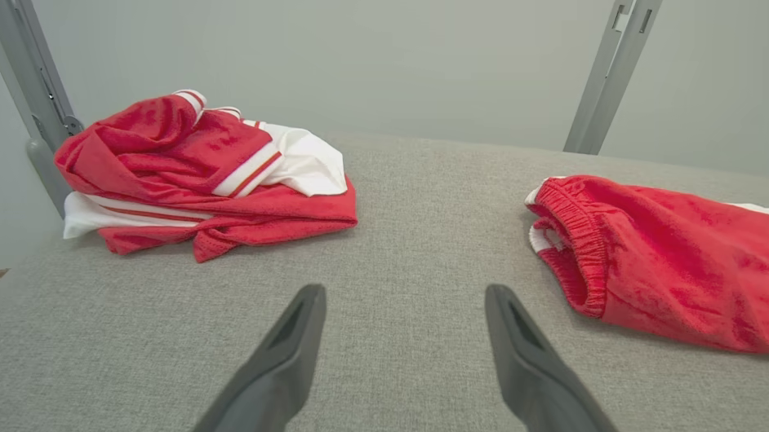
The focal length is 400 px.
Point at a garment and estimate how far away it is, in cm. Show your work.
Location: (184, 172)
Edge pixels: (66, 204), (328, 145)
Apparent span = sqrt((328 - 66)^2 + (204 - 145)^2) = 269 px
True span: about 20.1 cm
Distance = focal length * true span / apparent span = 400 * 20.1 / 269 = 29.9 cm
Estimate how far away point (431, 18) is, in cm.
64.7
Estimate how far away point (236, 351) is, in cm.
22.4
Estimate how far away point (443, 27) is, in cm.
65.6
